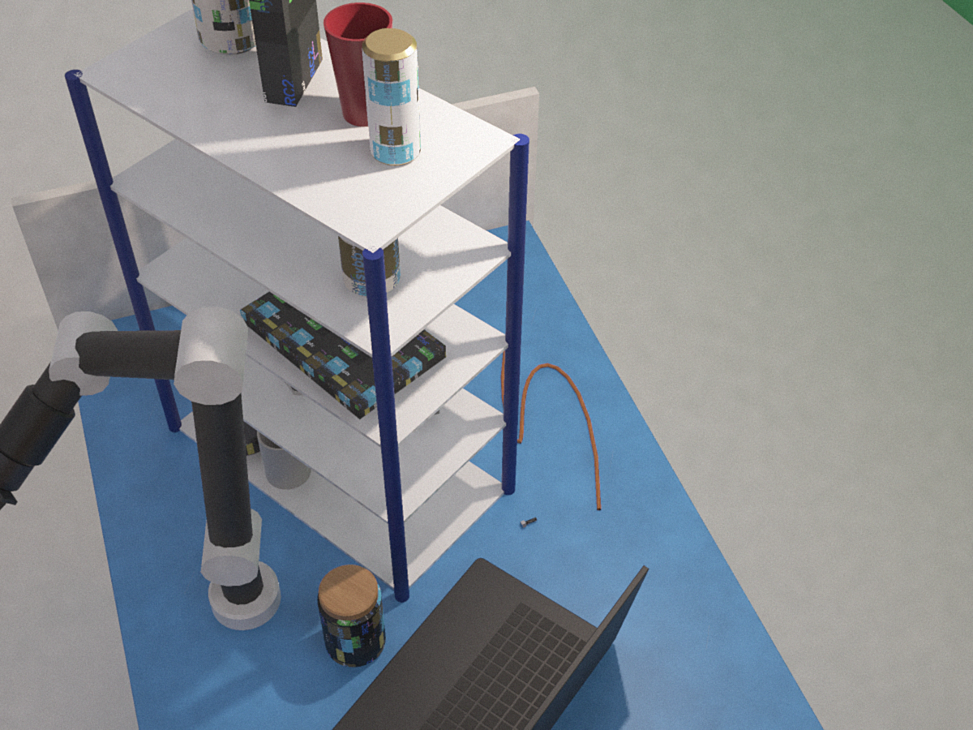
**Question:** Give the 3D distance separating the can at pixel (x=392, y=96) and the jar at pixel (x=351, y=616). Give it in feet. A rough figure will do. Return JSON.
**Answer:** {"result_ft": 2}

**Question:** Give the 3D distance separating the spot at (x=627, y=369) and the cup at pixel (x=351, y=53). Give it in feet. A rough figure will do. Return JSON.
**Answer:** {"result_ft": 6}

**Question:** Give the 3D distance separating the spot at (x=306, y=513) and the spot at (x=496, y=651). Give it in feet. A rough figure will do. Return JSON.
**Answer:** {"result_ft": 1}

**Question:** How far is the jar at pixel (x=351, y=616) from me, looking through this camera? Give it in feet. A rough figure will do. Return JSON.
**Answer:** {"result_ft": 5}

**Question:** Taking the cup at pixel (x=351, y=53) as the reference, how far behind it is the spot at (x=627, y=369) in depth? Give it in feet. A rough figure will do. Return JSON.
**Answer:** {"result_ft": 6}

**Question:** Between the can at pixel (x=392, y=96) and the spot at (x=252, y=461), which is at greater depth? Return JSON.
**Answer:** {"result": "spot at (x=252, y=461)"}

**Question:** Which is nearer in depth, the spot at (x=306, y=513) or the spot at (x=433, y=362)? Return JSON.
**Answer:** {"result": "spot at (x=433, y=362)"}

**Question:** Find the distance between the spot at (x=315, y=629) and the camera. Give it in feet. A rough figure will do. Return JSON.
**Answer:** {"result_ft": 5}

